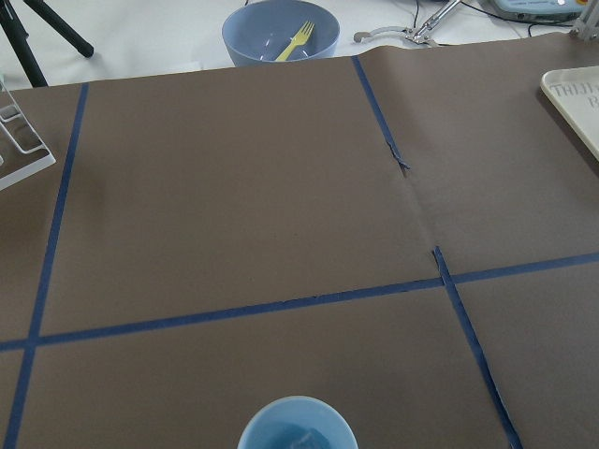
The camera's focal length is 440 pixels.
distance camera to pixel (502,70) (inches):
25.4
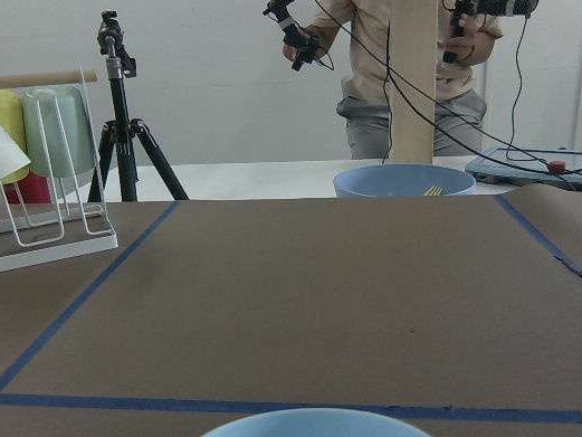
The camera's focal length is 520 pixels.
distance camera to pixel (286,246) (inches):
20.2
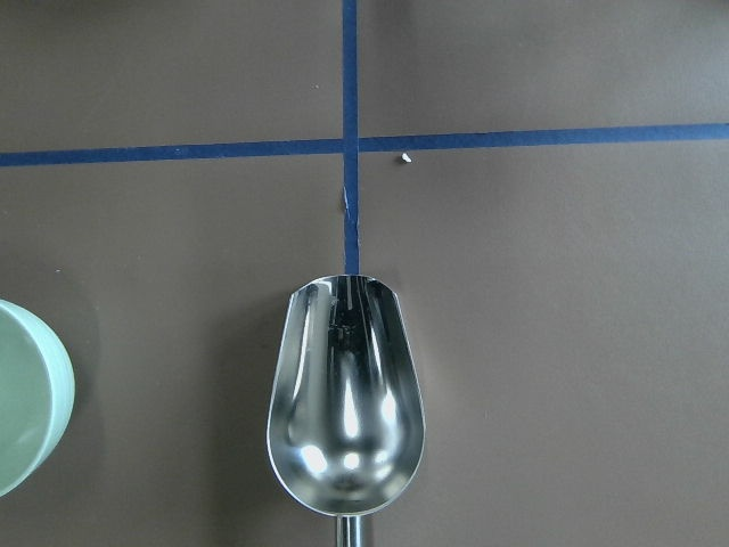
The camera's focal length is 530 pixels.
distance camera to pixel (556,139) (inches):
13.8
